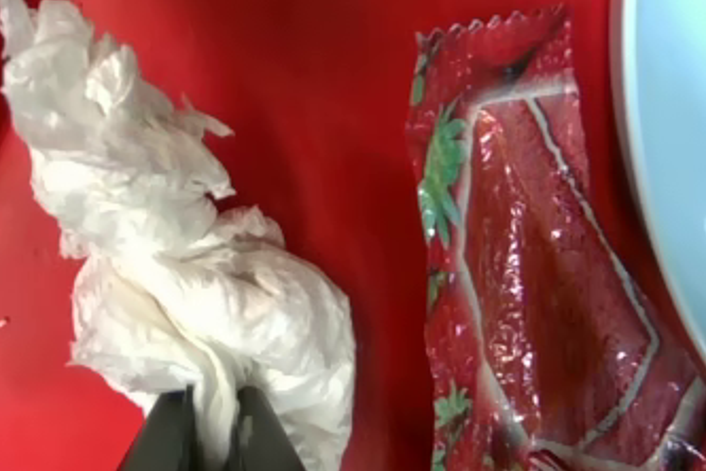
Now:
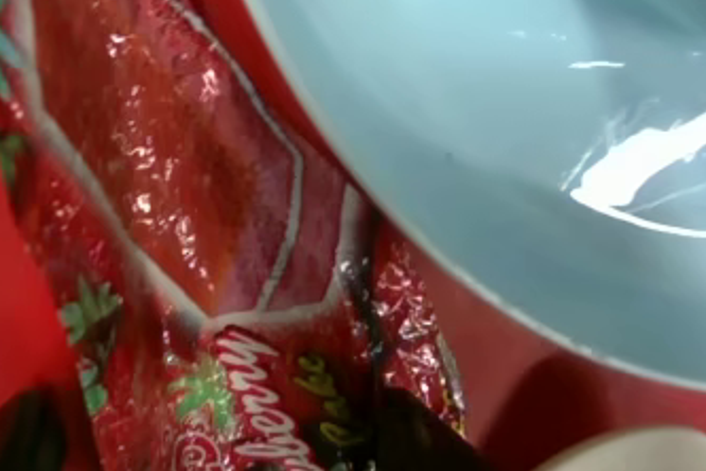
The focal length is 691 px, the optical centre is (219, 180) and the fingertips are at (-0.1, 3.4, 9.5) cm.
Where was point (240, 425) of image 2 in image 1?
out of view
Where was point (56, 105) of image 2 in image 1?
[470, 250]
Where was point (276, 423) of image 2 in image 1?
out of view
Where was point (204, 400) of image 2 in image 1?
out of view
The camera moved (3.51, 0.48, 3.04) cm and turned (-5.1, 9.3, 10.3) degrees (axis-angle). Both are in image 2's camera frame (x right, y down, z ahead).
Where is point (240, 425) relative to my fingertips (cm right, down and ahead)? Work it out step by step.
Same point in image 1: out of view, so can't triangulate
Depth by eye ≈ 9.7 cm
Right of the camera = (x - centre x) · depth / focal length = (240 - 219) · 9.7 / 691 = 0.3 cm
Down from the camera = (y - centre y) · depth / focal length = (425 - 180) · 9.7 / 691 = 3.4 cm
Offset = (right, down, depth) - fingertips = (0.3, 3.4, 9.7) - (-0.1, 3.4, 9.5) = (0.4, 0.0, 0.2) cm
Would closing now pinch that exact spot? yes
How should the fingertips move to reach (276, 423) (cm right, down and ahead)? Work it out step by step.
Same point in image 1: out of view, so can't triangulate
Depth by eye ≈ 9.7 cm
Right of the camera = (x - centre x) · depth / focal length = (276 - 219) · 9.7 / 691 = 0.8 cm
Down from the camera = (y - centre y) · depth / focal length = (423 - 180) · 9.7 / 691 = 3.4 cm
Offset = (right, down, depth) - fingertips = (0.8, 3.4, 9.7) - (-0.1, 3.4, 9.5) = (0.9, 0.0, 0.2) cm
Would closing now pinch that exact spot? yes
